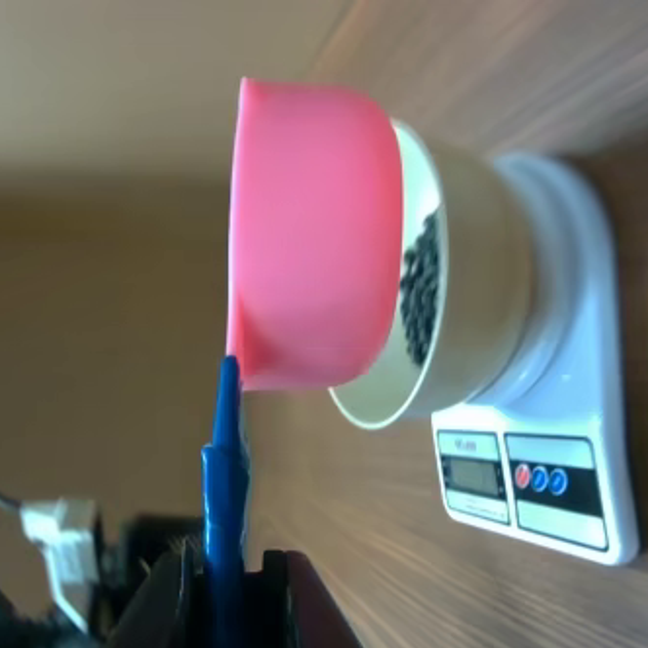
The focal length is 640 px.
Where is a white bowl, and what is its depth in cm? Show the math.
Position in the image: (453, 186)
Edge pixels: (414, 415), (476, 157)
Size in the image = √((476 − 414)² + (415 − 157)²) = 265 px
True size ≈ 13.0 cm
Depth = focal length × true size ÷ size in the image = 640 × 13.0 ÷ 265 = 31.4 cm
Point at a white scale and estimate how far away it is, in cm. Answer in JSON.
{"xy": [531, 440], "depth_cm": 33.9}
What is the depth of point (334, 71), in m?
0.67
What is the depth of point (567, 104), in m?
0.34
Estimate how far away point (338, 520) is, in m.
0.67
